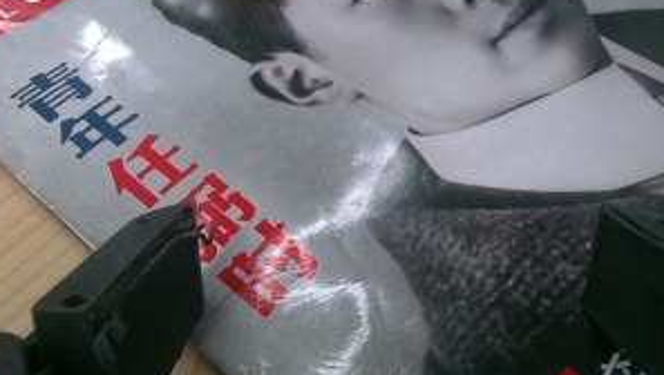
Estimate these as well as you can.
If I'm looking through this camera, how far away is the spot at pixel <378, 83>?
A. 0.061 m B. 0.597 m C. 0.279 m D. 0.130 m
D.
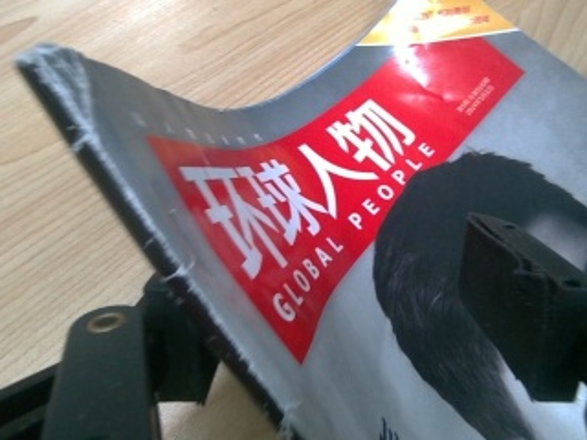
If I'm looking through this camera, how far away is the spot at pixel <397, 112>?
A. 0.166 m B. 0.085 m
A.
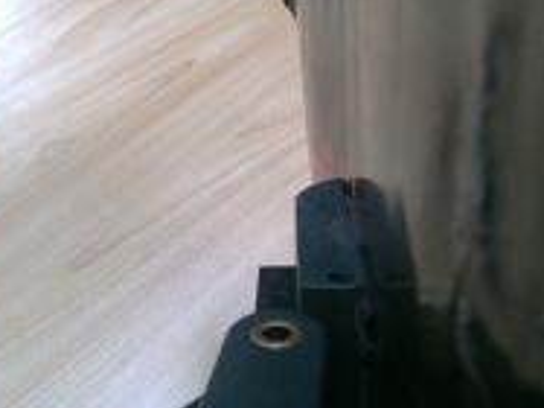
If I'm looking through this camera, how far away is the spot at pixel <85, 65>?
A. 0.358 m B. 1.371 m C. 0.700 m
A.
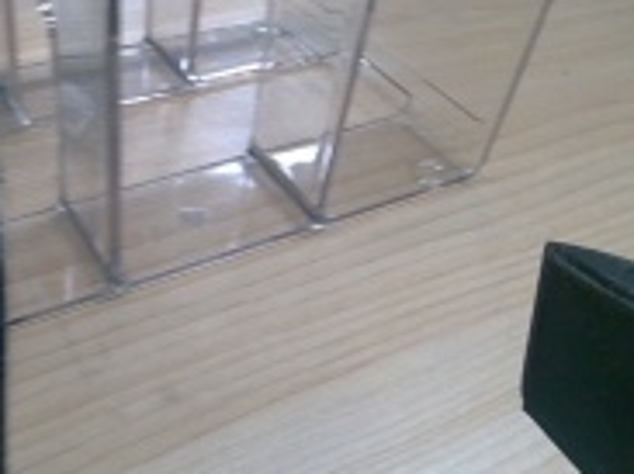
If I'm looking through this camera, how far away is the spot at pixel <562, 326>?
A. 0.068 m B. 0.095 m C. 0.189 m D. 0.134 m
B.
